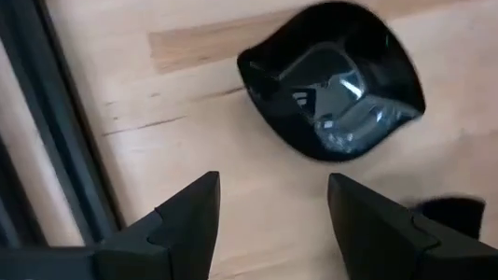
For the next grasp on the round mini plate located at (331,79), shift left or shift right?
right
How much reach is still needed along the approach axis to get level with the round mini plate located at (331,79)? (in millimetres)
96
